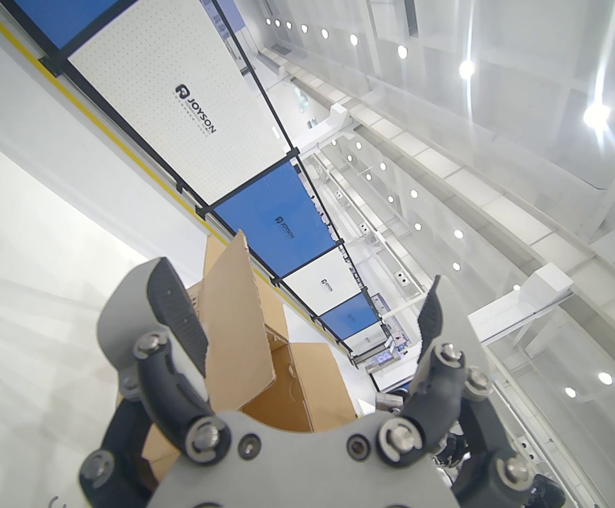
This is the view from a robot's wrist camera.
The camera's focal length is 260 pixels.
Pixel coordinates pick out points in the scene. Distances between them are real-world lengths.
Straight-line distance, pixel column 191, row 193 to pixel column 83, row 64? About 1.17 m.
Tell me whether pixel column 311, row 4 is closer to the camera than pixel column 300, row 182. No.
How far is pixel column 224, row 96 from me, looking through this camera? About 2.07 m.
